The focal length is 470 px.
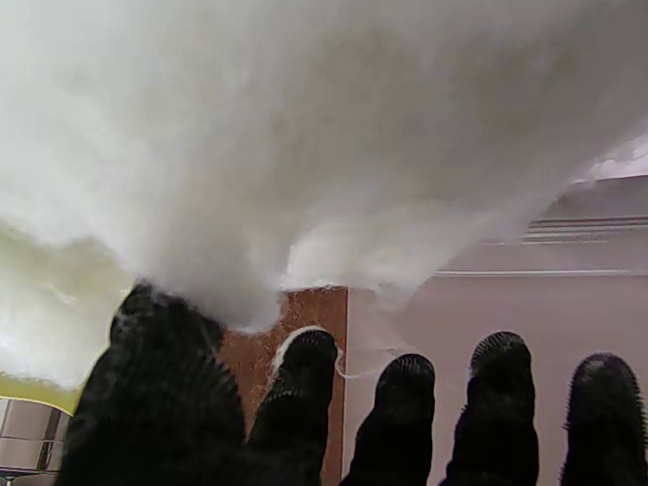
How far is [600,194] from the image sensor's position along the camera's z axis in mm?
439

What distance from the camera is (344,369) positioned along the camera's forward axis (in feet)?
1.554

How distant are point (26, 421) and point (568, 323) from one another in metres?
0.621

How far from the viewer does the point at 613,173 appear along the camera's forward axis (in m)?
0.380

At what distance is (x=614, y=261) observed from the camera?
1.412ft

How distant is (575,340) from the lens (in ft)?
1.382

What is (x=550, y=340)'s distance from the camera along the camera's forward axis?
1.400ft

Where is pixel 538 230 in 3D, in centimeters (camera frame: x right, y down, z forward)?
(21.6, -1.2, 45.7)

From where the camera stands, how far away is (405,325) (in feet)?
1.539

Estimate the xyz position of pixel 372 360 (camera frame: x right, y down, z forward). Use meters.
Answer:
(0.050, 0.119, 0.467)

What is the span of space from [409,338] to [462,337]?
0.173 feet

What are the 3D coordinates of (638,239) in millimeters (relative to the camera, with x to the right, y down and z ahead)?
(304, -4, 430)

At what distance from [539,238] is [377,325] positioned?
185 mm

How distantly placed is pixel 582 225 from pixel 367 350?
248 millimetres

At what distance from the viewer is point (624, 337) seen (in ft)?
1.348

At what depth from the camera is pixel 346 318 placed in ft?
1.609
